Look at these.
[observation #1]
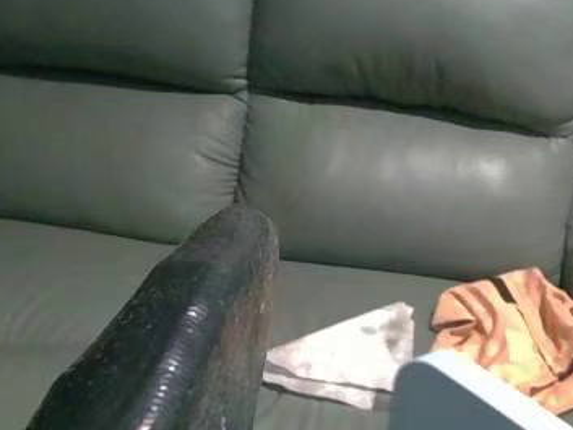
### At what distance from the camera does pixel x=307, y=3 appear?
958 mm

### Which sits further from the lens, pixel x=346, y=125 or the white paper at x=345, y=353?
pixel x=346, y=125

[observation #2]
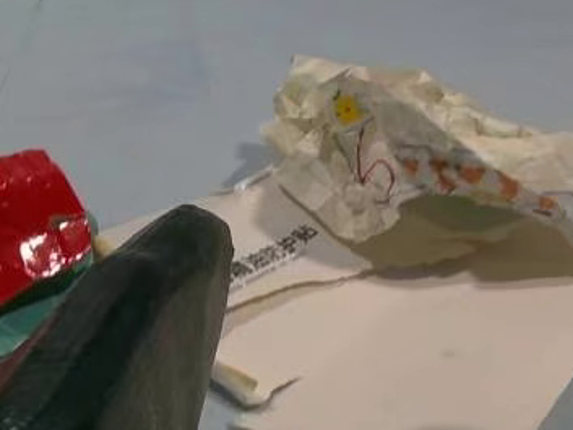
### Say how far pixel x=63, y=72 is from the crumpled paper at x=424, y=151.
290 mm

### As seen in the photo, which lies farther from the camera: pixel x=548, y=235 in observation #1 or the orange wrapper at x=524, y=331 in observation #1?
pixel x=548, y=235 in observation #1

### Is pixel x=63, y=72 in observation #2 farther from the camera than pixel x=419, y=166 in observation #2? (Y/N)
Y

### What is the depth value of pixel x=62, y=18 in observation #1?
1019 mm

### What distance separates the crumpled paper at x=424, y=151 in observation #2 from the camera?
196 mm

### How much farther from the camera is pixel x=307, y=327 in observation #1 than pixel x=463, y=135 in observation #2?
640 mm

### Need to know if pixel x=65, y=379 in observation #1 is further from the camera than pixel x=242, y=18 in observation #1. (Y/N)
N

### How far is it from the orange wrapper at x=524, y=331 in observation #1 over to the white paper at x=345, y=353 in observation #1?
233 mm

